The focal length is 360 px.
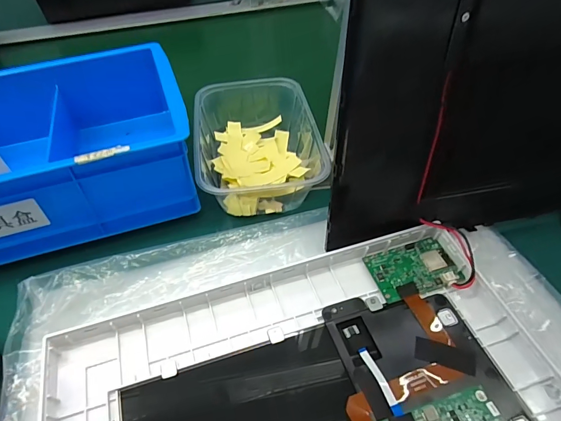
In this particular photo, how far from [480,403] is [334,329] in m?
0.090

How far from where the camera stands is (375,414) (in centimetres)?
21.9

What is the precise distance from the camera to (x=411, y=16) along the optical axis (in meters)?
0.191

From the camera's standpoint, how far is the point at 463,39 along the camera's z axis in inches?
8.40

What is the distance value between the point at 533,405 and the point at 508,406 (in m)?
0.029

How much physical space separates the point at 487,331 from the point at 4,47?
0.780 m

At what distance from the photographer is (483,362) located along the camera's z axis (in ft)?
0.790

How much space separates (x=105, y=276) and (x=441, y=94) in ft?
0.870

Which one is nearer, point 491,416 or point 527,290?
point 491,416

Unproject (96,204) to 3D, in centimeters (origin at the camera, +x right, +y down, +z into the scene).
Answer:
(-15.1, -0.5, 28.0)

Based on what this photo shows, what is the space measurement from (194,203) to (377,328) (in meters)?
0.179

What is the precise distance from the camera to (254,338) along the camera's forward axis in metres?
0.247

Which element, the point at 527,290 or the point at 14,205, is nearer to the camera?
the point at 14,205

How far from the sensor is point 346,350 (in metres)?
0.242

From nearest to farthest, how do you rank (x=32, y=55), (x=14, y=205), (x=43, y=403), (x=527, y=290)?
1. (x=43, y=403)
2. (x=14, y=205)
3. (x=527, y=290)
4. (x=32, y=55)

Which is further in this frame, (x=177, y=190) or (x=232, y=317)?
(x=177, y=190)

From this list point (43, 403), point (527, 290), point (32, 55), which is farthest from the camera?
point (32, 55)

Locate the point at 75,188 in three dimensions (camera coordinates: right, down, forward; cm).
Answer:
(-15.7, -1.7, 26.0)

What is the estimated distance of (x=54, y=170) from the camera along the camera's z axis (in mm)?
241

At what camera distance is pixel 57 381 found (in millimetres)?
227

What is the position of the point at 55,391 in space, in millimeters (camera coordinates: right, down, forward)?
(-148, 119, 221)

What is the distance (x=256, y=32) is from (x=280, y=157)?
1.317 ft

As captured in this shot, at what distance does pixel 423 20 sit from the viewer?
0.636 feet
